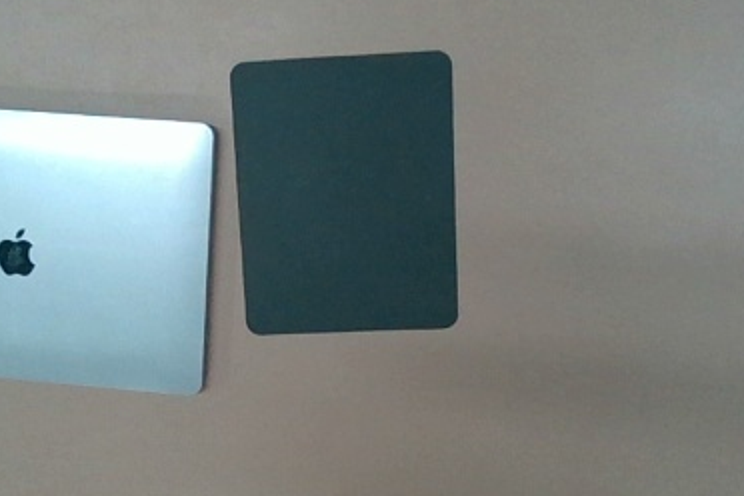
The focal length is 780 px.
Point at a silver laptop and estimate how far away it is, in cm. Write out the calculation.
Position in the image: (11, 245)
Edges: (4, 377), (23, 110)
Span in pixels = sqrt((23 - 4)^2 + (377 - 110)^2) = 268 px
Real span ≈ 21.3 cm
Distance from the camera = focal length * real span / span in pixels = 780 * 21.3 / 268 = 62.0 cm
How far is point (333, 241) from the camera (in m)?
0.593
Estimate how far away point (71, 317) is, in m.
0.609
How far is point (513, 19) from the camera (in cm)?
56.0
